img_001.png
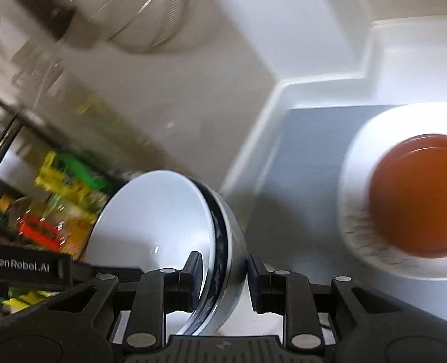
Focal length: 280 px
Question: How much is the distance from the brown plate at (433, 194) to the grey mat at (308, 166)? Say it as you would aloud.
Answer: one hundred seventy-five millimetres

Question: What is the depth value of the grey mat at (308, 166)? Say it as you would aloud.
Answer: three hundred seventy-three millimetres

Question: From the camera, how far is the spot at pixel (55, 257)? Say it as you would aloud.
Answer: one hundred forty-five millimetres

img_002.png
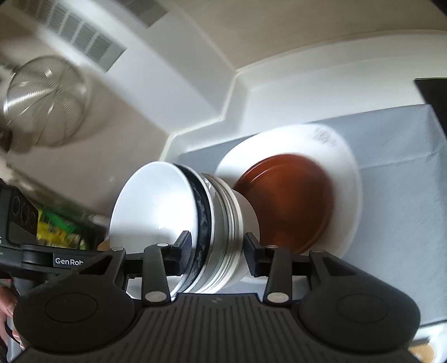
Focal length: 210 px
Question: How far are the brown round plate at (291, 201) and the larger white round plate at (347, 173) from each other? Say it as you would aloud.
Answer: eighty millimetres

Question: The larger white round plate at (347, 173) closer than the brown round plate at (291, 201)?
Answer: yes

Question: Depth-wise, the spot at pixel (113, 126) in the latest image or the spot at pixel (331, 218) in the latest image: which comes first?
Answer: the spot at pixel (331, 218) in the latest image

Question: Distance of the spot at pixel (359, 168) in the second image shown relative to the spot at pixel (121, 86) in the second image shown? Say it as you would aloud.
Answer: four hundred thirteen millimetres

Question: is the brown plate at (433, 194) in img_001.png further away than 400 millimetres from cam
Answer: no

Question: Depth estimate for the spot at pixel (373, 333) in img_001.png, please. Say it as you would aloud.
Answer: fifty-three millimetres

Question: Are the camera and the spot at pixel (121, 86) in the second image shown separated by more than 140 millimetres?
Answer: yes

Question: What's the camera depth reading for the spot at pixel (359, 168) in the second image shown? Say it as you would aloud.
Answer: two hundred twenty millimetres

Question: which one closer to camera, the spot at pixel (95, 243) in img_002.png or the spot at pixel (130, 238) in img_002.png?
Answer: the spot at pixel (130, 238) in img_002.png

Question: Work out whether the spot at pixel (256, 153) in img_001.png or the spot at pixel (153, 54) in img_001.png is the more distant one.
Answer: the spot at pixel (256, 153) in img_001.png

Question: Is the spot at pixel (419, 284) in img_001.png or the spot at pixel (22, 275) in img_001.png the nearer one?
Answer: the spot at pixel (22, 275) in img_001.png

